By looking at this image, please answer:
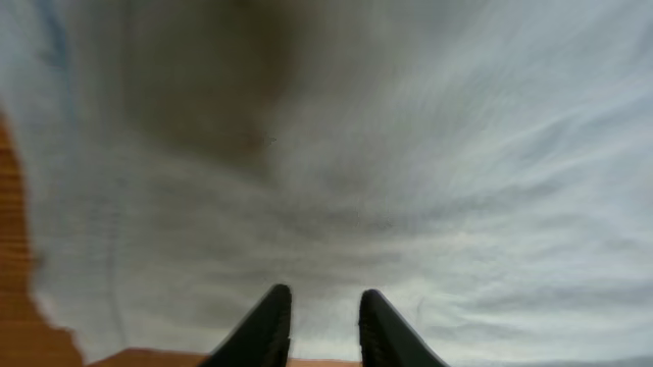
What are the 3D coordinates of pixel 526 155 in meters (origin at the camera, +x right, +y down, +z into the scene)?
(0.074, -0.011, 0.123)

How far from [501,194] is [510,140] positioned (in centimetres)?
2.3

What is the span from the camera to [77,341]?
15.8 cm

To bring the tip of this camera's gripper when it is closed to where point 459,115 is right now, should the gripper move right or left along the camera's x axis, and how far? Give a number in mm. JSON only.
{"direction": "right", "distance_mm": 46}

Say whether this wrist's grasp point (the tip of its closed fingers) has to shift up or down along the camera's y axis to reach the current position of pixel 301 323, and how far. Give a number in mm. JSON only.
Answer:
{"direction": "down", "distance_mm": 33}

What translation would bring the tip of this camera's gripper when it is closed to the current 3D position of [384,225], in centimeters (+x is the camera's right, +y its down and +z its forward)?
(2.4, -1.7, 3.8)

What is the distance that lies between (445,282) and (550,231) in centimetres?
5.0

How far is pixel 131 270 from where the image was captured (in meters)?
0.139

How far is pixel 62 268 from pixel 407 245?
14.5 cm

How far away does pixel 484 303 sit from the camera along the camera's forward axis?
0.161m

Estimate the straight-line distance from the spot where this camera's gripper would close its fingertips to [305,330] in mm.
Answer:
77

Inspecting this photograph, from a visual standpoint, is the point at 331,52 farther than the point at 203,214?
No

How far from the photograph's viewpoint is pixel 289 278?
0.469 feet

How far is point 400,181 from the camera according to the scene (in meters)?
0.124

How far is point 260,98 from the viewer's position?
0.108 m

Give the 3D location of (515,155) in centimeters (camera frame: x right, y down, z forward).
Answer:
(7.0, -1.1, 12.2)

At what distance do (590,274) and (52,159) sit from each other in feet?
0.759

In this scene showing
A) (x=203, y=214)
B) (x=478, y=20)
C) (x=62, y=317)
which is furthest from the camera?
(x=62, y=317)

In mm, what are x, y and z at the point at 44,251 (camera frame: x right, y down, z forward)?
(-115, 27, 133)

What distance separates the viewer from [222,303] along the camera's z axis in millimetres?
148

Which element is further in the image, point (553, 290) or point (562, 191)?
point (553, 290)

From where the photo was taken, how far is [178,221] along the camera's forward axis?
0.127 m

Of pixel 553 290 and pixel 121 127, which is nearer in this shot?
pixel 121 127

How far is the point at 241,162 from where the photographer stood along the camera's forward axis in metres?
0.117

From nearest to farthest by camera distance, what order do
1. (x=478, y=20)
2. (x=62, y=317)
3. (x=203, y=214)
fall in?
1. (x=478, y=20)
2. (x=203, y=214)
3. (x=62, y=317)

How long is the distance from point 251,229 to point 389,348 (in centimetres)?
8.2

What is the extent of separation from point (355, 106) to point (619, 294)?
167mm
